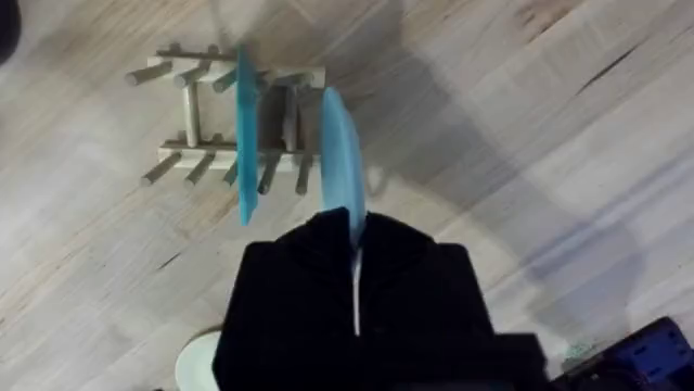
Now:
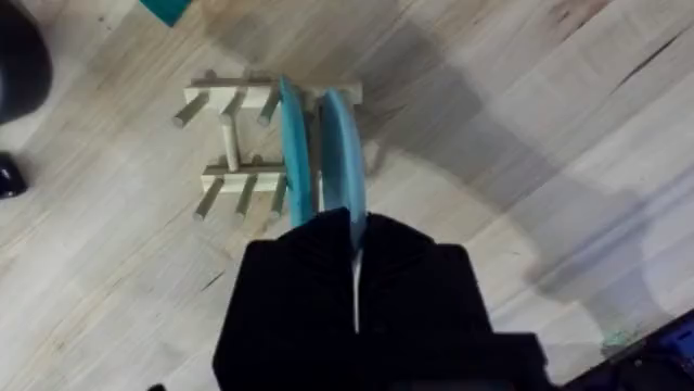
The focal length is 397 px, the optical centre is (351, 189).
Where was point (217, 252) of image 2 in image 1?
[176, 230]
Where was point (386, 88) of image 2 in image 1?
[356, 74]
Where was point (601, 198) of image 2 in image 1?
[561, 203]
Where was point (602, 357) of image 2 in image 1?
[560, 371]
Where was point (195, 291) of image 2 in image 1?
[150, 271]
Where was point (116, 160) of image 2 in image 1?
[79, 124]
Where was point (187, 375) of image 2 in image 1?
[134, 363]
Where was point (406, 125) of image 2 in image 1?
[374, 113]
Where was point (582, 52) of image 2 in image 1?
[546, 56]
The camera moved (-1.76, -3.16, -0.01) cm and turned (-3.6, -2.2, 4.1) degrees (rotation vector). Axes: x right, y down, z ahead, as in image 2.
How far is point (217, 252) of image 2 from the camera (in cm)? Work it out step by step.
Same point in image 1: (176, 230)
Lens distortion: small
With the camera's turn undone = (176, 230) rotated by (3.6, 2.2, -4.1) degrees = (197, 216)
Parallax in y = 216 - 252 = -36 px
Pixels from centre = 216 - 189 = 27 px
Depth = (focal length × move down - pixels from centre × move ahead) / parallax = (397 × (-3.16) - 27 × (-0.01)) / (-36) = (-1254.52 - (-0.27)) / (-36) = -1254.25 / (-36) = 34.8 cm
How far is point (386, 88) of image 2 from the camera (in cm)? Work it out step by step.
Same point in image 1: (356, 74)
Lens distortion: small
With the camera's turn undone = (356, 74) rotated by (3.6, 2.2, -4.1) degrees = (362, 46)
Parallax in y = 46 - 88 = -42 px
Pixels from centre = 46 - 189 = -143 px
Depth = (focal length × move down - pixels from centre × move ahead) / parallax = (397 × (-3.16) - (-143) × (-0.01)) / (-42) = (-1254.52 - 1.43) / (-42) = -1255.95 / (-42) = 29.9 cm
